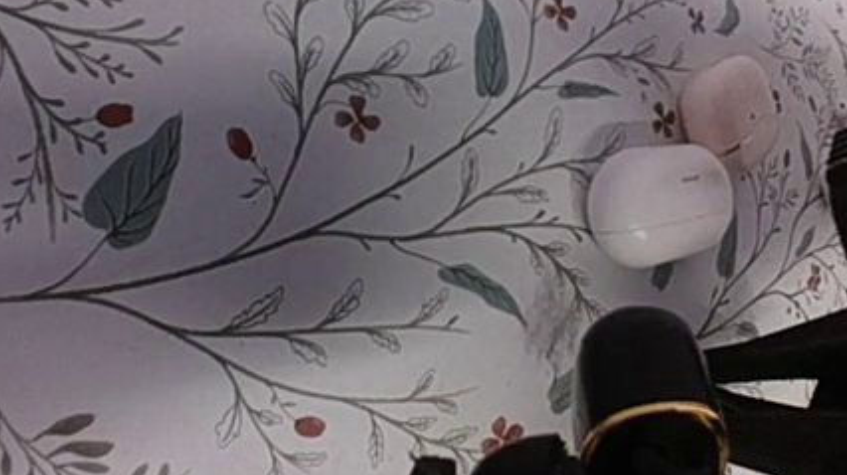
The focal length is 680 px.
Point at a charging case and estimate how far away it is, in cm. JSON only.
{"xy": [663, 199], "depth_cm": 21.2}
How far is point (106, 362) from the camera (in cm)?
12.6
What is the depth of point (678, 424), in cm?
8.6
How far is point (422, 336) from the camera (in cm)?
17.8
